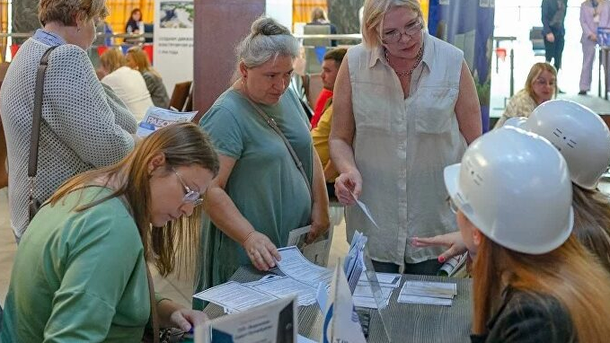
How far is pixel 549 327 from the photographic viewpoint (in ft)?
4.40

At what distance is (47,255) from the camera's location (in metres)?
1.70

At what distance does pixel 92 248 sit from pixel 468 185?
2.34ft

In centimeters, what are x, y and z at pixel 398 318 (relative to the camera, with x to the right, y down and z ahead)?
(23, 37, 219)

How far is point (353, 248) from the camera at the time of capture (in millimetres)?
2021

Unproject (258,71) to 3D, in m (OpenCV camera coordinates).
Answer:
(-0.14, -0.29, 2.55)

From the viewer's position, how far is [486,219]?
56.2 inches

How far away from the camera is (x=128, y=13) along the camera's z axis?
2364 centimetres

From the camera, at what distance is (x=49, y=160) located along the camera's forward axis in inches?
113

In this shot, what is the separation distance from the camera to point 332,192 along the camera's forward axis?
5011mm

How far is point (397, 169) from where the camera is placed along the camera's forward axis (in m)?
2.74

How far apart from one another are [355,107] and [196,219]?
832 mm

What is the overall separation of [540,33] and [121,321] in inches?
511

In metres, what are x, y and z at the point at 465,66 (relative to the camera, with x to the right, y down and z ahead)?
(0.51, -0.33, 2.79)

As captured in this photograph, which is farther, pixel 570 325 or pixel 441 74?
pixel 441 74

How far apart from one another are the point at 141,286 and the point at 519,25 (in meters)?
14.3

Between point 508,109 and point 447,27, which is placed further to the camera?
point 508,109

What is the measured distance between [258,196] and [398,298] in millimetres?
522

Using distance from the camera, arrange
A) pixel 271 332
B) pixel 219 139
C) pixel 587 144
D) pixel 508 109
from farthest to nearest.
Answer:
pixel 508 109
pixel 219 139
pixel 587 144
pixel 271 332

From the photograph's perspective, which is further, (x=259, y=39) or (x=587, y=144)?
(x=259, y=39)

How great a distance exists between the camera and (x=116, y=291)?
1671mm

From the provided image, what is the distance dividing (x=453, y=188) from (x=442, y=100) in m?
1.22

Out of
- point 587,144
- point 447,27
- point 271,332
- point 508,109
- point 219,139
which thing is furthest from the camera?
point 508,109
